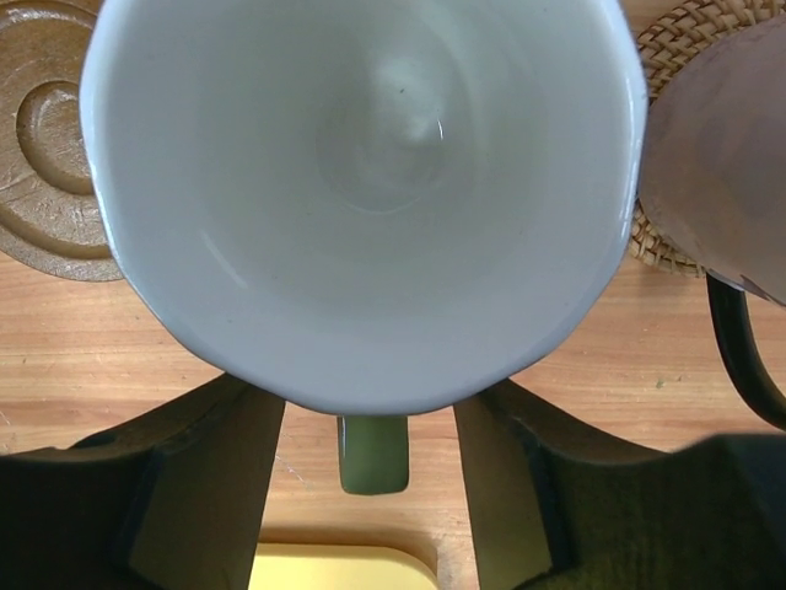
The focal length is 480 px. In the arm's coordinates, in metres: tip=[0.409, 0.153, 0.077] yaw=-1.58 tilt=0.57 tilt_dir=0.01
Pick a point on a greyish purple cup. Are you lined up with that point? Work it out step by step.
Greyish purple cup: at (720, 160)
Going straight down, the gripper lands at: (368, 354)
Gap right in the picture: about 0.095 m
Gap up in the picture: about 0.059 m
Picture right, in the arm's axes = (cos(yaw), sin(yaw)) = (cos(-1.58), sin(-1.58)) = (-0.009, -1.000)
Picture up, in the arm's axes = (-sin(yaw), cos(yaw)) = (1.000, -0.009)
Move = gap right * picture right + gap up * picture up = 0.095 * (-0.009, -1.000) + 0.059 * (1.000, -0.009) = (0.058, -0.096) m
Target = tip + move = (0.409, 0.153) + (0.058, -0.096) = (0.467, 0.057) m
Distance to move = sqrt(0.058^2 + (-0.096)^2) = 0.112 m
Lined up (within 0.02 m)? 0.112 >= 0.02, so no
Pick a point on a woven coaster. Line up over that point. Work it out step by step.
Woven coaster: at (688, 37)
Going straight down, the gripper lands at: (368, 354)
Gap right in the picture: about 0.111 m
Gap up in the picture: about 0.100 m
Picture right, in the arm's axes = (cos(yaw), sin(yaw)) = (cos(-1.58), sin(-1.58)) = (-0.009, -1.000)
Picture up, in the arm's axes = (-sin(yaw), cos(yaw)) = (1.000, -0.009)
Move = gap right * picture right + gap up * picture up = 0.111 * (-0.009, -1.000) + 0.100 * (1.000, -0.009) = (0.099, -0.112) m
Target = tip + move = (0.409, 0.153) + (0.099, -0.112) = (0.508, 0.041) m
Distance to move = sqrt(0.099^2 + (-0.112)^2) = 0.149 m
Lined up already (within 0.02 m)? 0.149 >= 0.02, so no
